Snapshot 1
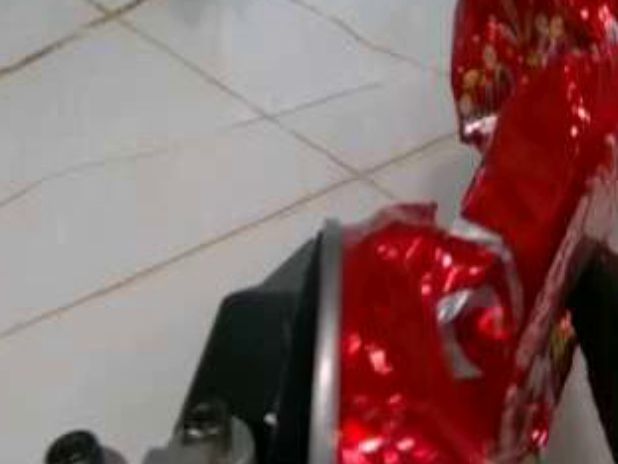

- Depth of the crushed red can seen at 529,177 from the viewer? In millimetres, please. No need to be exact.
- about 108 millimetres
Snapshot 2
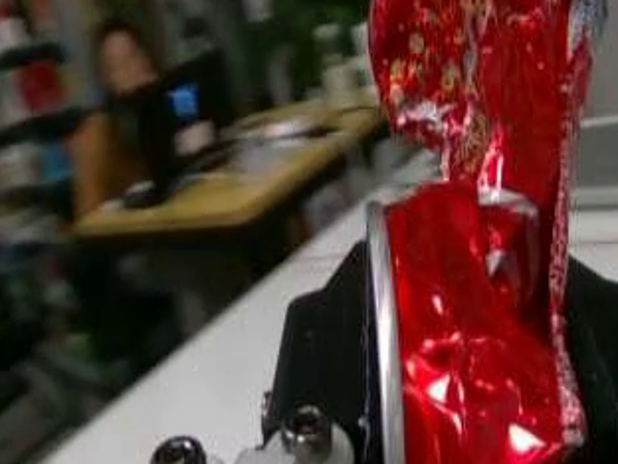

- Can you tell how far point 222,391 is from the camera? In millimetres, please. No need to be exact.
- about 774 millimetres
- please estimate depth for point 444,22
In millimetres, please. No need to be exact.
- about 126 millimetres
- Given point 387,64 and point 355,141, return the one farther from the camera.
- point 355,141
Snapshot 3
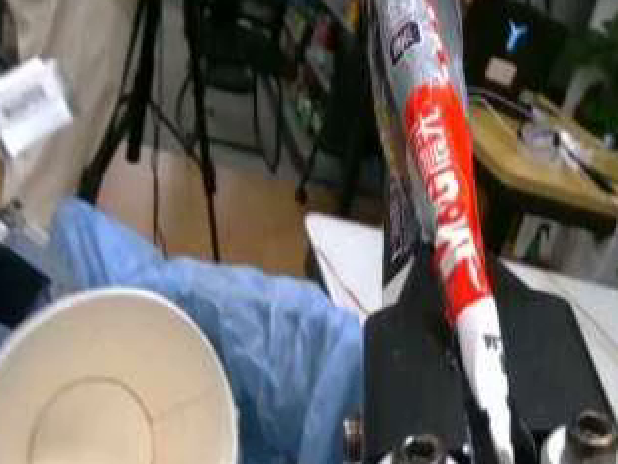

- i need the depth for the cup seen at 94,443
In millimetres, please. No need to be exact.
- about 253 millimetres
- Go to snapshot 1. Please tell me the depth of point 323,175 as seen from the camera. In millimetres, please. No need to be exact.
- about 186 millimetres
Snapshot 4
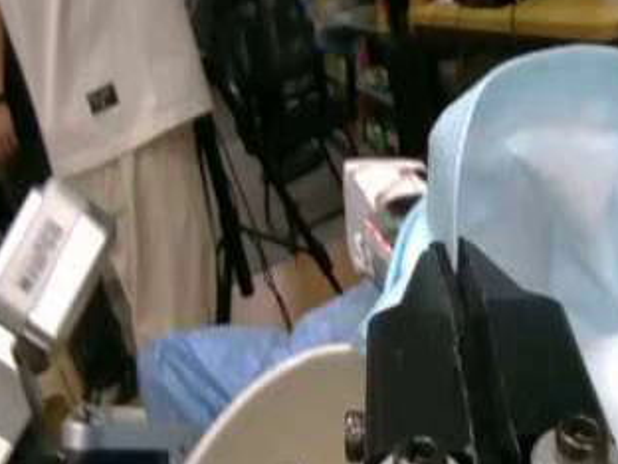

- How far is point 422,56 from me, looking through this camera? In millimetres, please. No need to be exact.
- about 2245 millimetres
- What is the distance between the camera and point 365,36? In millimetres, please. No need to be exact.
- about 3407 millimetres
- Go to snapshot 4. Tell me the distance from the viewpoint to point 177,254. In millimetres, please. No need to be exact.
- about 1295 millimetres
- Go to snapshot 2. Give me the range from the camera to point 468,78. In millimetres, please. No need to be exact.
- about 121 millimetres
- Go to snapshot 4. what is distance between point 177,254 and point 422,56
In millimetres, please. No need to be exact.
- about 1255 millimetres
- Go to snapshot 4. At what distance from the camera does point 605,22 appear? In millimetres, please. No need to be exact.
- about 1290 millimetres
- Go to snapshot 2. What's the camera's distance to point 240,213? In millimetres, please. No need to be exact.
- about 1640 millimetres
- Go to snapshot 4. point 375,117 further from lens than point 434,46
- yes
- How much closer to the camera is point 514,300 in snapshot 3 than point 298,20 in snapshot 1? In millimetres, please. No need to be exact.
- 120 millimetres
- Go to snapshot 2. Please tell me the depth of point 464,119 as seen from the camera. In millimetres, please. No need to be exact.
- about 121 millimetres
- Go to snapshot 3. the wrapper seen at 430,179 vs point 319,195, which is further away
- point 319,195
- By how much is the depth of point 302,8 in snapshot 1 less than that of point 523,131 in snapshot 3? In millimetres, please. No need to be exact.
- 1447 millimetres
